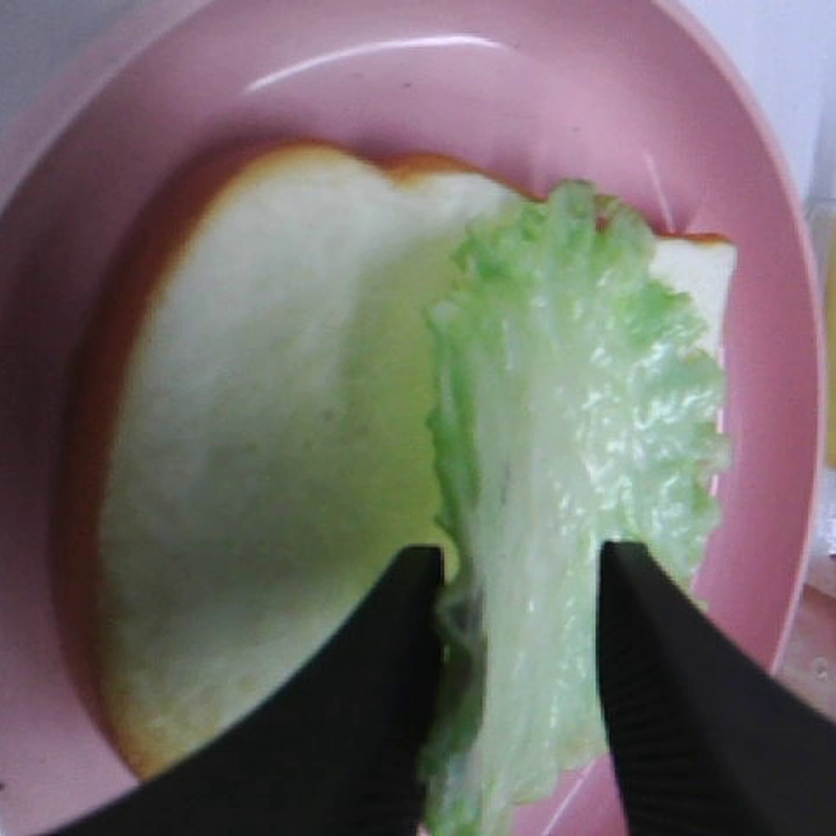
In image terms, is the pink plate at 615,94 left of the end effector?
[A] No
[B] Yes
A
